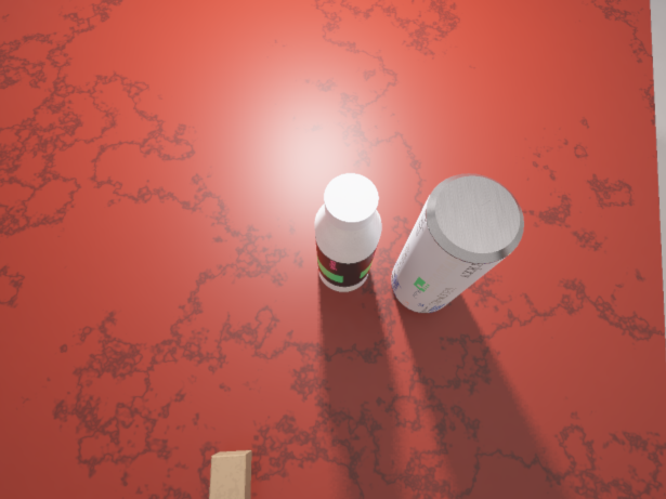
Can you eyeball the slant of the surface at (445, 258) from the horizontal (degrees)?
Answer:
89°.
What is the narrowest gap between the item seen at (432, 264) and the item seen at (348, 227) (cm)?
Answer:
1.9 centimetres.
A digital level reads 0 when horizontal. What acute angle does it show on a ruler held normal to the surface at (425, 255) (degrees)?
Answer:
0°.
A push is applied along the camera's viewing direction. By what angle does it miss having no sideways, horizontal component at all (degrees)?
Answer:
21°.
